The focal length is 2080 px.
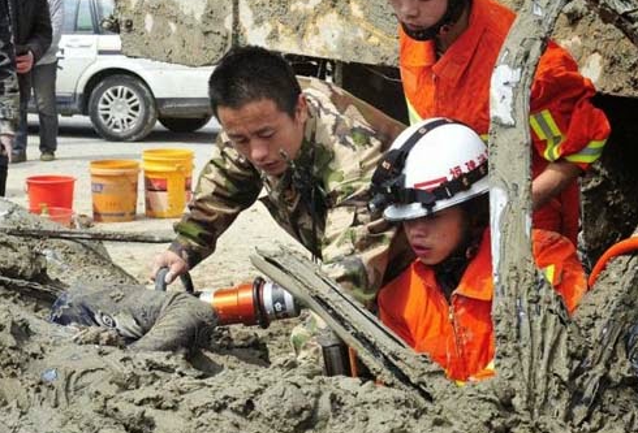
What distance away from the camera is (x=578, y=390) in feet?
14.7

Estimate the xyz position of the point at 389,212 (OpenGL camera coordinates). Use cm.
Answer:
(20, 1, -586)

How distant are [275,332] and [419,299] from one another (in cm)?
238

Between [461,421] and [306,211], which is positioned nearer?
[461,421]

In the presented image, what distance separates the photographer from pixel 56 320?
6506mm

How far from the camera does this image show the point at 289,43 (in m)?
10.6

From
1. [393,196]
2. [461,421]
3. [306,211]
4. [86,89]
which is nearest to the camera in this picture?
[461,421]

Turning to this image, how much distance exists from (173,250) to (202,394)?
2845 mm

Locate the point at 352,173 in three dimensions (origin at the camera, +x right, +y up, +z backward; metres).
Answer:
(0.11, 0.14, -6.63)

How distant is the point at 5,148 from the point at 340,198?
4.20 meters

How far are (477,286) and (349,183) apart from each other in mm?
952

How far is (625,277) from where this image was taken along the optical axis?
4766mm

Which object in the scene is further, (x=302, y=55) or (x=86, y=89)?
(x=86, y=89)

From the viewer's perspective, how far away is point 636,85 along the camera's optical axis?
7663mm

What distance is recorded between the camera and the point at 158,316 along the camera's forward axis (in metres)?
6.53

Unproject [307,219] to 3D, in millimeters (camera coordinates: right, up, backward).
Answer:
(-38, -9, -7144)

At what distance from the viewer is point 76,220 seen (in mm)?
11397

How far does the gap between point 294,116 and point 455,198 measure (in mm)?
1009

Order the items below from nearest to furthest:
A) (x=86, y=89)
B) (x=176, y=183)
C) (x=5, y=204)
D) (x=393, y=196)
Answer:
(x=393, y=196), (x=5, y=204), (x=176, y=183), (x=86, y=89)

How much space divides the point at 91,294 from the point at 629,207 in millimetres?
2970

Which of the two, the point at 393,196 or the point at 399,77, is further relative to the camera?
the point at 399,77

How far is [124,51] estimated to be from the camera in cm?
1275

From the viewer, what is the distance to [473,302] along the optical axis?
5.76 m
